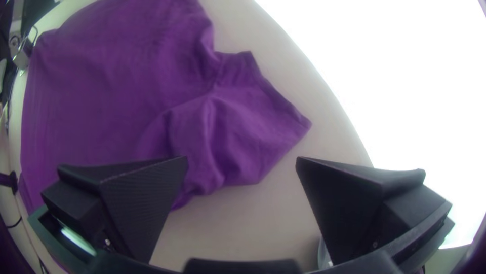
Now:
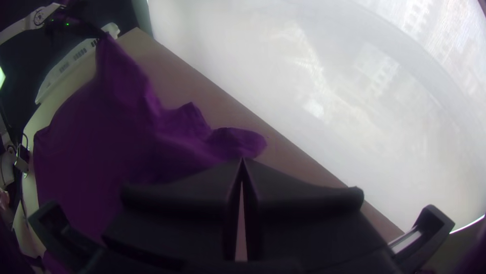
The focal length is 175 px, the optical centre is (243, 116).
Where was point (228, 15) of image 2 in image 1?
out of view
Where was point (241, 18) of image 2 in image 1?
out of view
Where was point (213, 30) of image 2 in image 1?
out of view
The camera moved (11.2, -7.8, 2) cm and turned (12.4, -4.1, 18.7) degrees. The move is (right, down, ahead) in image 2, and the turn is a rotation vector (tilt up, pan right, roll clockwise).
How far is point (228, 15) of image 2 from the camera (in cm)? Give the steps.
Same point in image 1: out of view, so can't triangulate
Depth by eye ≈ 50.2 cm
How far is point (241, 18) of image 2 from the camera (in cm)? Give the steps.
Same point in image 1: out of view, so can't triangulate
Depth by eye ≈ 47.2 cm
